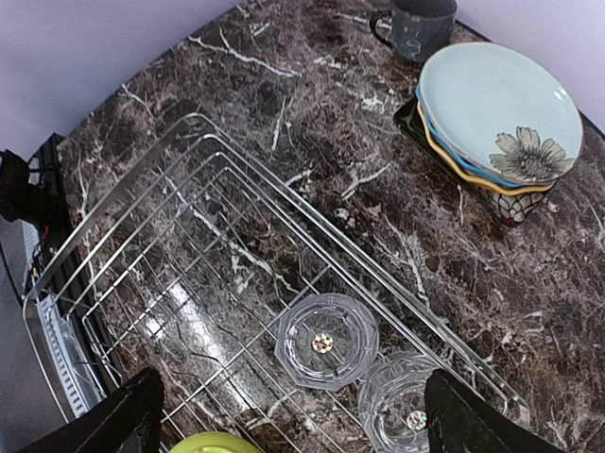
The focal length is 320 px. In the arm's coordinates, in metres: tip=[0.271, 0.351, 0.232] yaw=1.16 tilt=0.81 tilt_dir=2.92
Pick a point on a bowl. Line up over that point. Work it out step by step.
Bowl: at (498, 109)
Spot straight below the gripper: (328, 365)
Error right in the picture ≈ 0.198 m
Error up in the picture ≈ 0.239 m
Picture right, in the arm's axes = (cos(yaw), sin(yaw)) = (cos(1.16), sin(1.16)) = (0.399, 0.917)
Picture up, in the arm's axes = (-sin(yaw), cos(yaw)) = (-0.917, 0.399)
Move = error right × picture right + error up × picture up = 0.198 × (0.399, 0.917) + 0.239 × (-0.917, 0.399) = (-0.140, 0.277) m
New position = tip + move = (0.271, 0.351) + (-0.140, 0.277) = (0.131, 0.628) m
Distance to move = √((-0.140)² + 0.277²) = 0.310 m
Lined up before moving (within 0.02 m)? 0.310 ≥ 0.02, so no
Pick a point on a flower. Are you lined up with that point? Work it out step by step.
Flower: at (526, 160)
Spot straight below the gripper: (328, 365)
Error right in the picture ≈ 0.207 m
Error up in the picture ≈ 0.171 m
Picture right, in the arm's axes = (cos(yaw), sin(yaw)) = (cos(1.16), sin(1.16)) = (0.399, 0.917)
Picture up, in the arm's axes = (-sin(yaw), cos(yaw)) = (-0.917, 0.399)
Move = error right × picture right + error up × picture up = 0.207 × (0.399, 0.917) + 0.171 × (-0.917, 0.399) = (-0.074, 0.258) m
New position = tip + move = (0.271, 0.351) + (-0.074, 0.258) = (0.197, 0.609) m
Distance to move = √((-0.074)² + 0.258²) = 0.268 m
Lined up (within 0.02 m)? 0.268 ≥ 0.02, so no
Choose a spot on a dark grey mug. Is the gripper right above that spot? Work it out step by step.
Dark grey mug: at (421, 23)
Spot straight below the gripper: (328, 365)
Error right in the picture ≈ 0.134 m
Error up in the picture ≈ 0.367 m
Picture right, in the arm's axes = (cos(yaw), sin(yaw)) = (cos(1.16), sin(1.16)) = (0.399, 0.917)
Picture up, in the arm's axes = (-sin(yaw), cos(yaw)) = (-0.917, 0.399)
Move = error right × picture right + error up × picture up = 0.134 × (0.399, 0.917) + 0.367 × (-0.917, 0.399) = (-0.283, 0.269) m
New position = tip + move = (0.271, 0.351) + (-0.283, 0.269) = (-0.012, 0.620) m
Distance to move = √((-0.283)² + 0.269²) = 0.390 m
Lined up (within 0.02 m)? 0.390 ≥ 0.02, so no
